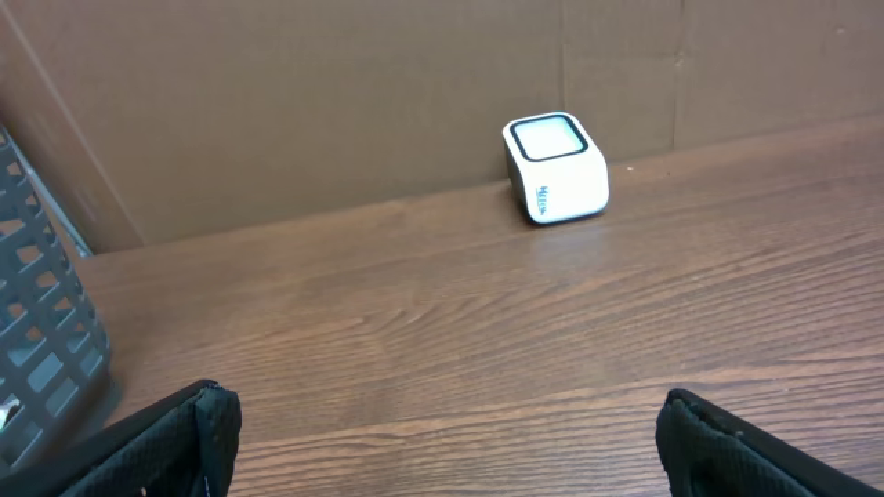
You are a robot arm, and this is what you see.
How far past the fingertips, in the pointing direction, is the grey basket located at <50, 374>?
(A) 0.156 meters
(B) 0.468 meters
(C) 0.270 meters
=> A
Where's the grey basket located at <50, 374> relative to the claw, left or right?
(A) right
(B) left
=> B
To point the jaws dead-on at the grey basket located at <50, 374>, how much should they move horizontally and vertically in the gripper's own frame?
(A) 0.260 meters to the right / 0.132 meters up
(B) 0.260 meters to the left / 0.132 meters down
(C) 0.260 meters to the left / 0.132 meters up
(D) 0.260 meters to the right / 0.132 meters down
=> B
